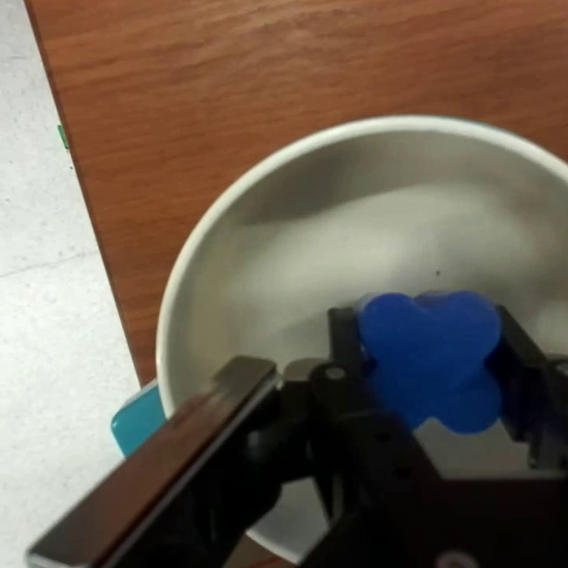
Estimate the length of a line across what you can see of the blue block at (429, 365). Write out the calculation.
Actual size: about 3.3 cm
Opposite edges: (429, 294), (430, 419)
Size in the image = sqrt((430 - 429)^2 + (419 - 294)^2) = 125 px
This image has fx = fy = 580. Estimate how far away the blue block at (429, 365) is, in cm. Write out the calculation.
Distance = focal length * actual size / size in the image = 580 * 3.3 / 125 = 15.3 cm
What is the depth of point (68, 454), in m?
1.14
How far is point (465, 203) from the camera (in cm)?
16.9
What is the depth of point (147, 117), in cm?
19.6
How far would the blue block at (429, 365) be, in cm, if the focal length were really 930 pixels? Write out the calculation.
Distance = focal length * actual size / size in the image = 930 * 3.3 / 125 = 24.6 cm
